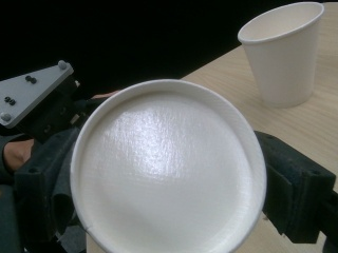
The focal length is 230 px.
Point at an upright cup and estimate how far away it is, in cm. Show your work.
Position in the image: (281, 54)
Edges: (243, 47), (316, 57)
Size in pixels = sqrt((316 - 243)^2 + (57 - 47)^2) = 74 px
Actual size ≈ 8.2 cm
Depth = focal length * actual size / size in pixels = 230 * 8.2 / 74 = 25.5 cm
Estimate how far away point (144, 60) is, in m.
0.691
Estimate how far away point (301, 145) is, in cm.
25.4
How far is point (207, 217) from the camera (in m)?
0.071
